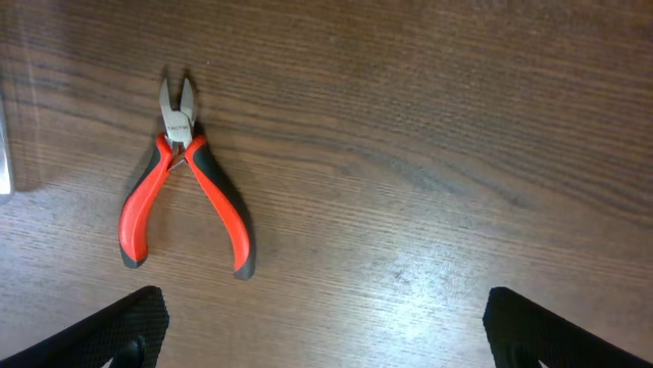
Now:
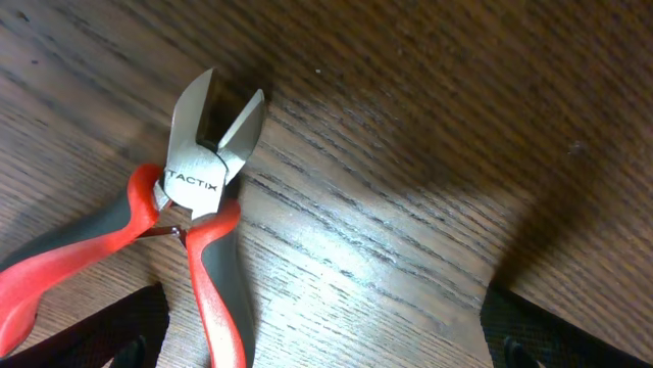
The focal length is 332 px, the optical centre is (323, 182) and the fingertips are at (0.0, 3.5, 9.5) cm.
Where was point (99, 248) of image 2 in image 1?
[154, 177]
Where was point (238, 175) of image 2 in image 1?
[198, 121]
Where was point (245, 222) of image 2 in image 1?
[214, 147]
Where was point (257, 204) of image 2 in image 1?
[216, 136]
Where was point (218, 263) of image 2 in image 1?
[203, 163]
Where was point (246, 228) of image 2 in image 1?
[216, 150]
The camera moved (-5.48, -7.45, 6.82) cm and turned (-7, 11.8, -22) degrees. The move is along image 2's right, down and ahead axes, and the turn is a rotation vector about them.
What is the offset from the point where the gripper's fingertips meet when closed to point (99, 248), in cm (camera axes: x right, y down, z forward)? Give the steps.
In image 1: (154, 177)
Lens distortion: small
Corrected for the turn = (154, 177) rotated by (7, -11.8, 22) degrees = (78, 45)
Parallax in y = 45 - 248 = -203 px
Pixels from centre = 45 - 182 = -137 px
Depth = (focal length * move down - pixels from centre * move ahead) / parallax = (332 * (-7.45) - (-137) * 6.82) / (-203) = (-2473.4 - (-934.34)) / (-203) = -1539.06 / (-203) = 7.6 cm
Right of the camera = (x - centre x) * depth / focal length = (99 - 323) * 7.6 / 332 = -5.1 cm
Down from the camera = (y - centre y) * depth / focal length = (248 - 182) * 7.6 / 332 = 1.5 cm
From the fingertips = (right, down, depth) - fingertips = (-5.1, 1.5, 7.6) - (0.0, 3.5, 9.5) = (-5.1, -2.0, -1.9) cm
Would the fingertips close on that exact spot? no
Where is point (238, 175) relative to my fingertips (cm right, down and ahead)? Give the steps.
In image 1: (198, 121)
Lens distortion: small
Corrected for the turn = (198, 121) rotated by (7, -11.8, 22) degrees = (153, 7)
Parallax in y = 7 - 175 = -168 px
Pixels from centre = 7 - 182 = -175 px
Depth = (focal length * move down - pixels from centre * move ahead) / parallax = (332 * (-7.45) - (-175) * 6.82) / (-168) = (-2473.4 - (-1193.5)) / (-168) = -1279.9 / (-168) = 7.6 cm
Right of the camera = (x - centre x) * depth / focal length = (238 - 323) * 7.6 / 332 = -1.9 cm
Down from the camera = (y - centre y) * depth / focal length = (175 - 182) * 7.6 / 332 = -0.2 cm
From the fingertips = (right, down, depth) - fingertips = (-1.9, -0.2, 7.6) - (0.0, 3.5, 9.5) = (-1.9, -3.7, -1.9) cm
Would the fingertips close on that exact spot? no
